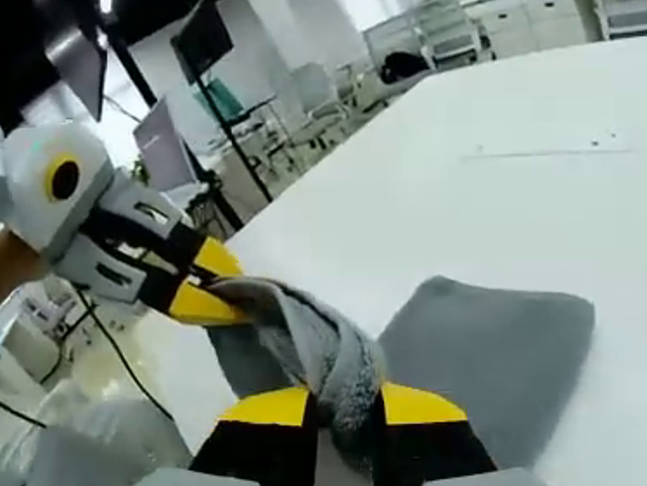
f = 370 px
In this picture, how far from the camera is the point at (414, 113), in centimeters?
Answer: The depth is 89 cm.
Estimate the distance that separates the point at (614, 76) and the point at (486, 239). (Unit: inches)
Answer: roughly 20 in
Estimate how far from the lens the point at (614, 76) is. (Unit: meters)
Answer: About 0.49 m.
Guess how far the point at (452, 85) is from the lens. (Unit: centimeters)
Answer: It's 94 cm away.
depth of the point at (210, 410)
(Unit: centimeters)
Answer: 39 cm, roughly.
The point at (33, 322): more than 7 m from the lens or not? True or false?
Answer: false
